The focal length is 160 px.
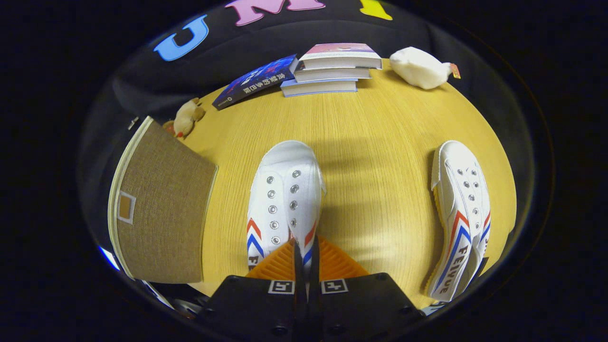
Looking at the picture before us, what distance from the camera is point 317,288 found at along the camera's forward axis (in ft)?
0.217

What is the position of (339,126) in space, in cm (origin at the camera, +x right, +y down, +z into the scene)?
(5.1, -9.2, 23.1)

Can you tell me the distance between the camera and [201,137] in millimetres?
343

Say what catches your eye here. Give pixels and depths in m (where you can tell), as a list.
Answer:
- brown fabric storage box [161,213]
- white canvas shoe [285,190]
- small tan plush [187,118]: 0.377 m
- white plush toy [420,67]
- wooden table [380,143]: 0.198 m
- blue book [256,80]: 0.289 m

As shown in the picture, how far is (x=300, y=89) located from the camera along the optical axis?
285mm

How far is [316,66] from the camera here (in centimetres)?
22.6

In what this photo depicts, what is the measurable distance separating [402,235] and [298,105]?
31.0 centimetres

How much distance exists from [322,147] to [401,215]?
0.146m

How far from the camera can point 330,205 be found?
17.4 cm

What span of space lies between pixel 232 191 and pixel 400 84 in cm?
44.8

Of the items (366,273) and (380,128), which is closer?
(366,273)

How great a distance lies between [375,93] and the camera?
25.6 cm

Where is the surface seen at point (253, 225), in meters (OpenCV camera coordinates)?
(-0.052, 0.053, 0.136)

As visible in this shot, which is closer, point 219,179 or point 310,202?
point 310,202

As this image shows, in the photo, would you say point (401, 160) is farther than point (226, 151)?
No

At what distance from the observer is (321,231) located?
0.162 metres

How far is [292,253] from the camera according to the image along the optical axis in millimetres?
112

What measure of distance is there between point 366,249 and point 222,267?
19.8 cm
